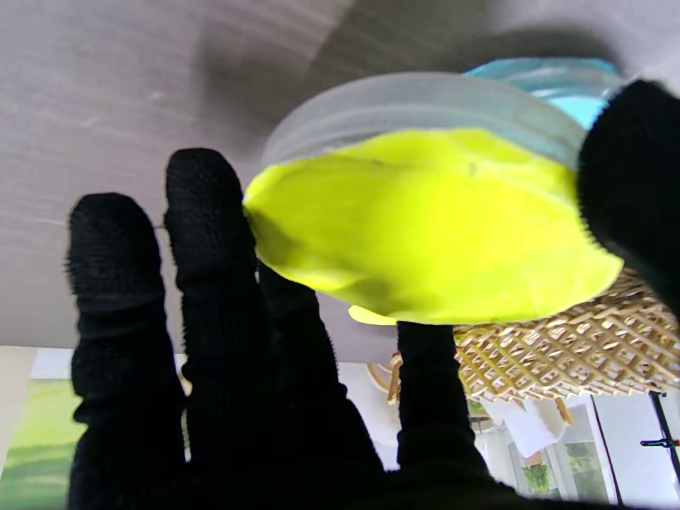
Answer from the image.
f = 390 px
What's the distance from my viewpoint to the surface at (x=601, y=44)?
Answer: 4.4 in
Determine whether the surface at (x=675, y=466) or the surface at (x=181, y=24) is closer to the camera.
Answer: the surface at (x=181, y=24)
how far away is the surface at (x=329, y=54) from the surface at (x=71, y=78)
Answer: 2.9 in
Check: the surface at (x=329, y=54) nearer than 2.3 in to camera?
Answer: no
If I drew a straight line from the surface at (x=269, y=52) to the surface at (x=675, y=466), how long would it be?
Answer: 84.9 in
Distance of the surface at (x=269, y=52) from the lens?
Answer: 4.1 in
How far is the surface at (x=71, y=78) from me, looking through this camera?
Answer: 4.1 in
depth of the surface at (x=87, y=76)
Answer: 4.1 in
